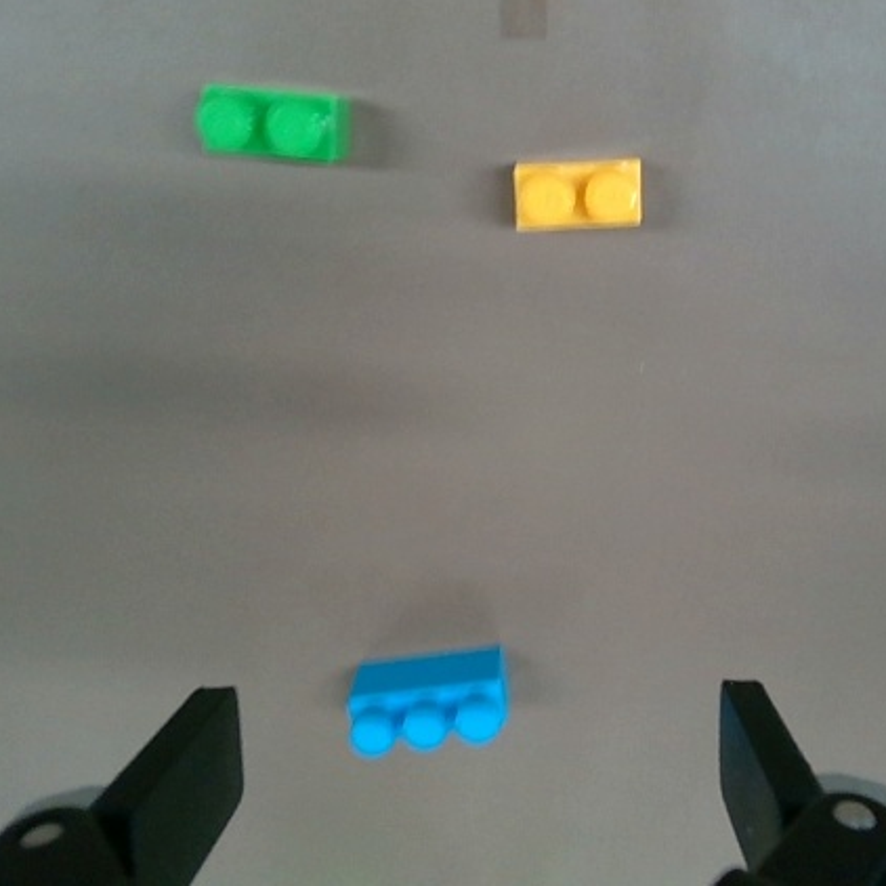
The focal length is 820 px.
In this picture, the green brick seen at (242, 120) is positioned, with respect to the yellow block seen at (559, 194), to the left.
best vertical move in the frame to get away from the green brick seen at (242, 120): down
